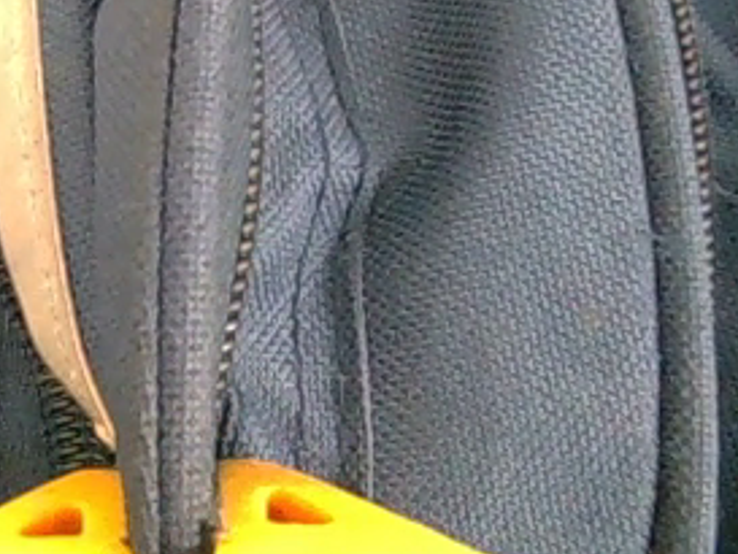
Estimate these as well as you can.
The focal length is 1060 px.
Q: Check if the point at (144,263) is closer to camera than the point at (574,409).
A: yes
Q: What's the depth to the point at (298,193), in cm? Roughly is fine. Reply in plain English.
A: The point at (298,193) has a depth from the camera of 10 cm.
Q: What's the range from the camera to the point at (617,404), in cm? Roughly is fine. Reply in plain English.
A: The distance from the camera to the point at (617,404) is 11 cm.
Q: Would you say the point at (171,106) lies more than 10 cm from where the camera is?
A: no
